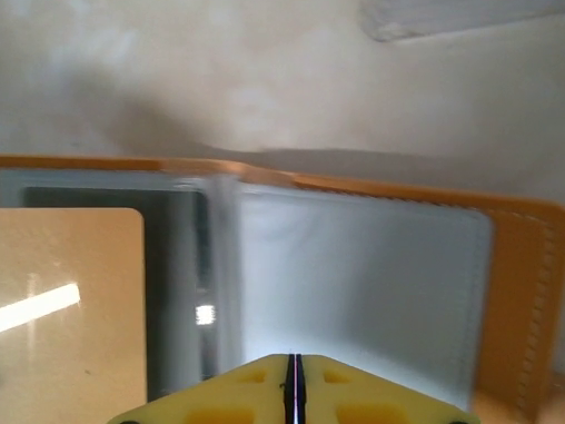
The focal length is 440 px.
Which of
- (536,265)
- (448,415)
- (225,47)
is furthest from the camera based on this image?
(225,47)

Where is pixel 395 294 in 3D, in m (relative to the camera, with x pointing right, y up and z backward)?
(0.028, -0.020, -0.108)

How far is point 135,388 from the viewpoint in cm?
11.4

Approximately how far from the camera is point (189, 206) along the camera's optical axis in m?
0.115

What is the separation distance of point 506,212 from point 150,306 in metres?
0.092

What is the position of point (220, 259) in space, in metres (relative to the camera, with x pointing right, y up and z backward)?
(-0.017, -0.013, -0.119)

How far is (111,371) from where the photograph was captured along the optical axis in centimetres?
11.1

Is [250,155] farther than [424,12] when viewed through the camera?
Yes

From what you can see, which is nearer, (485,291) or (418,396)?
(418,396)

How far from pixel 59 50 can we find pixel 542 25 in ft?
0.447

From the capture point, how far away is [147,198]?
0.382 ft

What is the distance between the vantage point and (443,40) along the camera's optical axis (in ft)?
0.297

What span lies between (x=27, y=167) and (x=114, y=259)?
4.0cm

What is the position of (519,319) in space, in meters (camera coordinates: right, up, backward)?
(0.052, -0.024, -0.094)

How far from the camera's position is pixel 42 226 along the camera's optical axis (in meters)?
0.099

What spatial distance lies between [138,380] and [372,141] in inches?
3.32

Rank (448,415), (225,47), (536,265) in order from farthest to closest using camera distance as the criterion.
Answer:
(225,47) > (536,265) > (448,415)

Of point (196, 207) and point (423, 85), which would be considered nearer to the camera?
point (423, 85)

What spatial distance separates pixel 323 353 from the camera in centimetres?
11.7

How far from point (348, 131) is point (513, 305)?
5.4cm

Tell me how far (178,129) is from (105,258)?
0.141 feet

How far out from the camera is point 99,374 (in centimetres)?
11.0

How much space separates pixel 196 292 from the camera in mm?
120
